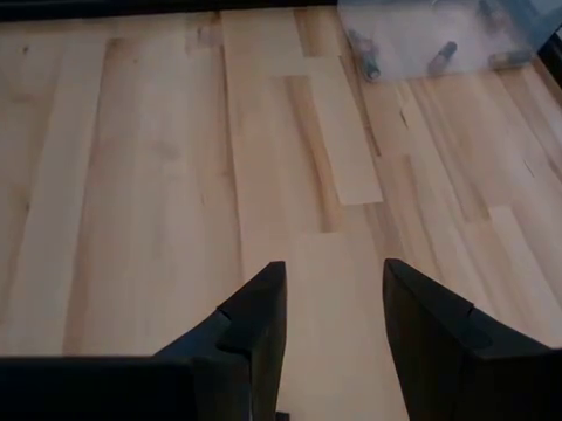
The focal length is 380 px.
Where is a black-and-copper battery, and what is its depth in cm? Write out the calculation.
Pixel: (513, 59)
Edges: (488, 63), (532, 55)
Size in pixels = √((532 - 488)² + (63 - 55)²) = 45 px
True size ≈ 5.2 cm
Distance from the camera = focal length · true size / size in pixels = 380 · 5.2 / 45 = 43.9 cm
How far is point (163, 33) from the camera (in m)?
0.46
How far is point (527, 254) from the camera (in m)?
0.33
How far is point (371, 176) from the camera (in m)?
0.37
